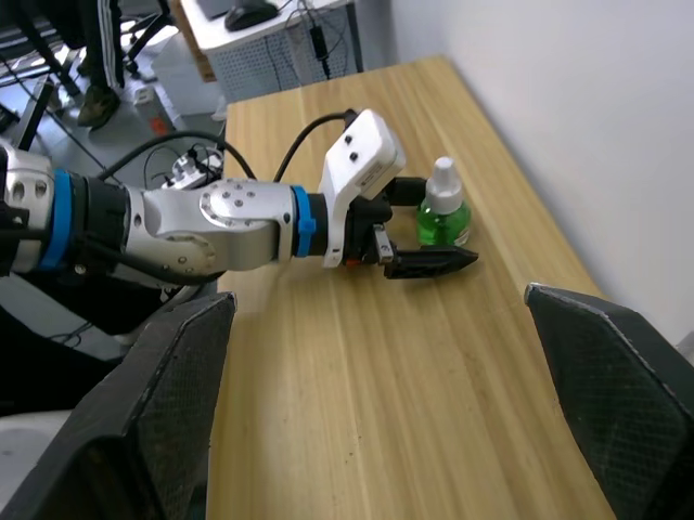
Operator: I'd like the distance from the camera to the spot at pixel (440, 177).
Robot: 12.0 inches
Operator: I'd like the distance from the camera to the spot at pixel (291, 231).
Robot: 11.5 inches
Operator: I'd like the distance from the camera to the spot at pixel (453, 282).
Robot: 12.9 inches
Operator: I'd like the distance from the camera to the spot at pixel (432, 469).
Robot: 9.9 inches
